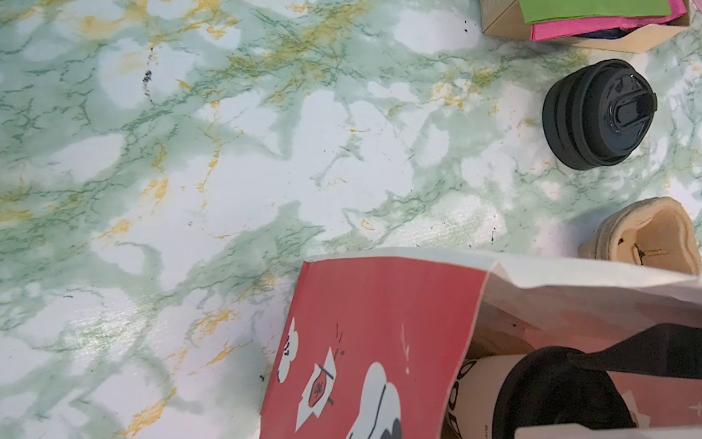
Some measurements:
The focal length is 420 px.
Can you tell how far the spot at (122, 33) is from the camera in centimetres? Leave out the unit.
32.0
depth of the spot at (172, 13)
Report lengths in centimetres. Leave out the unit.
32.7
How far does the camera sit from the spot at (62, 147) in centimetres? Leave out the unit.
30.6
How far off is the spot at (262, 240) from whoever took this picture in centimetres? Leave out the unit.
32.4
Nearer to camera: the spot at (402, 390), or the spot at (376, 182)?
spot at (402, 390)
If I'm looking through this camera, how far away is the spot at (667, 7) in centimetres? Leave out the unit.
36.8
